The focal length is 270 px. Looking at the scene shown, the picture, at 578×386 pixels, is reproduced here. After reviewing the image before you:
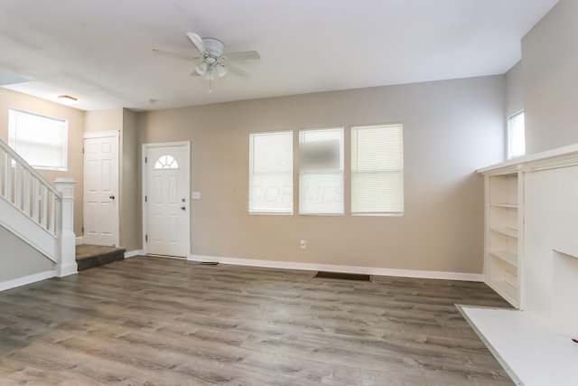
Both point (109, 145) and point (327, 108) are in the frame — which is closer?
point (327, 108)

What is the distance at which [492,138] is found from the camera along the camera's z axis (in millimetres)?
3596

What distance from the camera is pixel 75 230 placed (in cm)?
511

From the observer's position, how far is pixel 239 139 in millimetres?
4582

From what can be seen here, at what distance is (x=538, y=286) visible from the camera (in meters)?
2.45

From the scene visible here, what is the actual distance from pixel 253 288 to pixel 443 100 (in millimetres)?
3659

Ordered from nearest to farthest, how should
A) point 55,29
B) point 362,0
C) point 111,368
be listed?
1. point 111,368
2. point 362,0
3. point 55,29

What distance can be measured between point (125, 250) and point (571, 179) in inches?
239

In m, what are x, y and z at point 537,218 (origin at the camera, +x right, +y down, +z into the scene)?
(2.32, 0.24, 2.48)

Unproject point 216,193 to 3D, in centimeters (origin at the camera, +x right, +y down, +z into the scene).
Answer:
(-128, 2, 470)

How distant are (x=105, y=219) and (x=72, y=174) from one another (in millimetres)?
1034

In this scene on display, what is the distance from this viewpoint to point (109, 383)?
5.52 ft

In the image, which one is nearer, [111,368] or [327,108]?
[111,368]

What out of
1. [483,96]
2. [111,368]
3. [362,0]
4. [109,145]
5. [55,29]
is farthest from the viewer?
[109,145]

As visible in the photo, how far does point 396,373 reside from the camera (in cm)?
178

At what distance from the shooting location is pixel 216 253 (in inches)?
185

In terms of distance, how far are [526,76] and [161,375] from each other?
4228 millimetres

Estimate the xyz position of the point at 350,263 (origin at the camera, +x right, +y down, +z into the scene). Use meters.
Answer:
(0.94, 1.07, 4.05)

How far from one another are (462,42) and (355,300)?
9.86ft

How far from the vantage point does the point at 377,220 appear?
3.96 metres

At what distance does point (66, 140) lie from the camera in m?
4.91

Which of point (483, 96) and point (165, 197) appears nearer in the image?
point (483, 96)

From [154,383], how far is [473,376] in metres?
2.05
